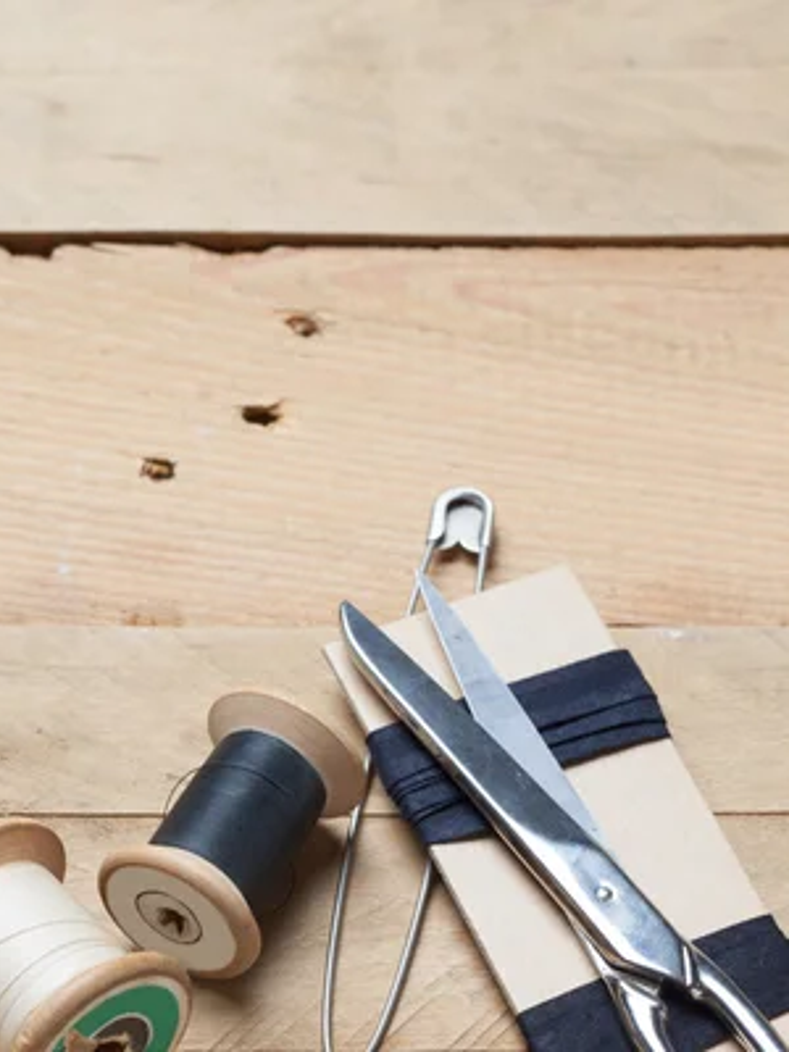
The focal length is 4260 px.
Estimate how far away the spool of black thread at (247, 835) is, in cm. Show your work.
Endpoints: (306, 710), (149, 951)
Actual size ≈ 5.2 cm
Size in pixels = √((306 - 149)² + (951 - 710)²) = 288 px
Distance = focal length · actual size / size in pixels = 4260 · 5.2 / 288 = 76.9 cm
